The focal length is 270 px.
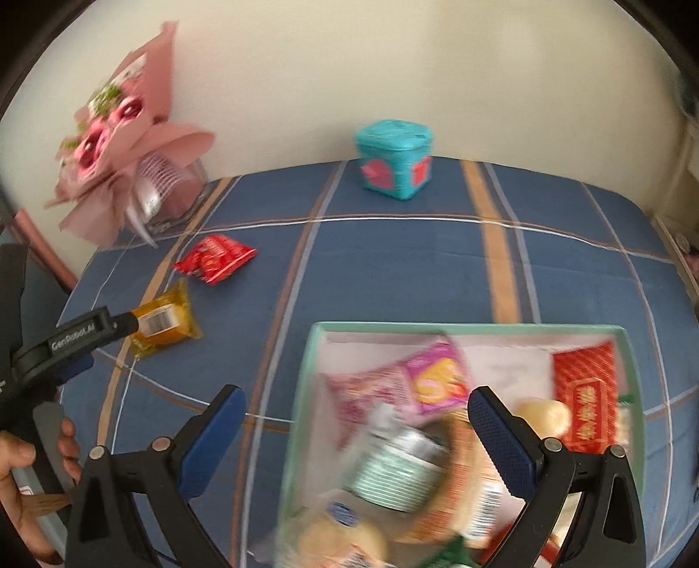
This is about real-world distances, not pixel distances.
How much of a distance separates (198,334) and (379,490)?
0.22 metres

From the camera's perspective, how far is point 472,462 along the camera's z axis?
0.418 feet

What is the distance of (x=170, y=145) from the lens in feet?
0.74

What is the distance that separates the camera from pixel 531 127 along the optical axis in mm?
278

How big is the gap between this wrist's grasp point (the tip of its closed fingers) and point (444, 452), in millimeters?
75

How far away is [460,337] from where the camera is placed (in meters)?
0.20

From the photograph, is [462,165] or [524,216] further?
[462,165]

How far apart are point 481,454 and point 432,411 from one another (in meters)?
0.04

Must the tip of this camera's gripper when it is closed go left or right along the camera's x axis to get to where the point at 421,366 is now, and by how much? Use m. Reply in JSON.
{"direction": "right", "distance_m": 0.042}

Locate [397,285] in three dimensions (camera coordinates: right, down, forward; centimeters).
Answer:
(4.0, -2.1, 24.7)

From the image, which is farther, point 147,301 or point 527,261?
point 147,301

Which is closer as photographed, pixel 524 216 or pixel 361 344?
pixel 361 344

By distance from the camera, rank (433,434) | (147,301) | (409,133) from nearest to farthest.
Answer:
(433,434), (409,133), (147,301)

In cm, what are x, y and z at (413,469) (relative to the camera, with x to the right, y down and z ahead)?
(3.5, 9.4, 13.4)

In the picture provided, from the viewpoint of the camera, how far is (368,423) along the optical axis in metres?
0.14

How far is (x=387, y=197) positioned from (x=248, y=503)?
362 mm

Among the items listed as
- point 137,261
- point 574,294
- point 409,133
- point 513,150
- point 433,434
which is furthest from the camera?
point 137,261

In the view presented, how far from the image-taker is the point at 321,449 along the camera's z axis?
7.07 inches

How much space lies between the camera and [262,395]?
0.691ft

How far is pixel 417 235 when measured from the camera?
27.7cm

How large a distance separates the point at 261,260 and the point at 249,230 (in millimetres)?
68

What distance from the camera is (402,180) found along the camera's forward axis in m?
0.29

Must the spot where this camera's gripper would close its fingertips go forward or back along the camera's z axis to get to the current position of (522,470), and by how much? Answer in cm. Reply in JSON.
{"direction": "back", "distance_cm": 7.2}

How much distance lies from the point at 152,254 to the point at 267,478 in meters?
0.39

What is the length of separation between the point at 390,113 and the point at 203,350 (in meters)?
0.40

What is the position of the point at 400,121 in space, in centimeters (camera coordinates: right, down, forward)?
(5.8, -23.6, 27.7)

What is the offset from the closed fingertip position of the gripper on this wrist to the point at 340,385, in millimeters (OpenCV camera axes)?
(-10, 16, 49)
